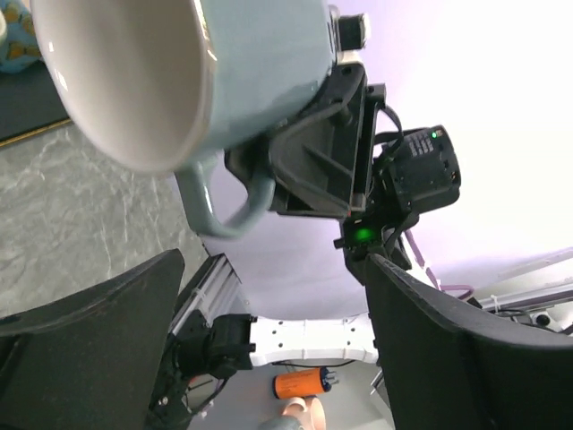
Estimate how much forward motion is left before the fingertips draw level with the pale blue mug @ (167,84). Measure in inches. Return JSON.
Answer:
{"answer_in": 1.0}
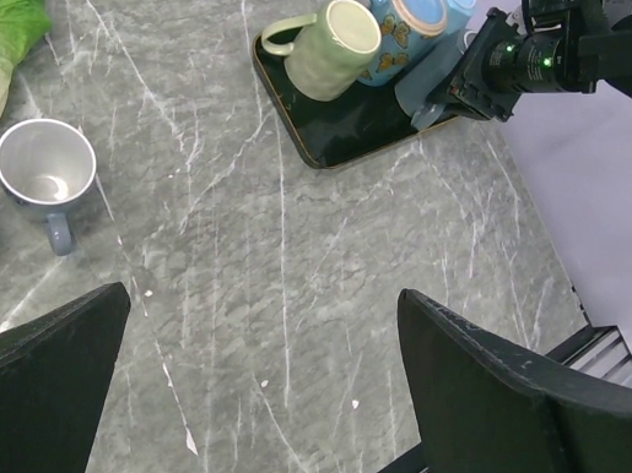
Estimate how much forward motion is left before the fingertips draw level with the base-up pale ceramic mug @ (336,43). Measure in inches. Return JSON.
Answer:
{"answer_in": 16.0}
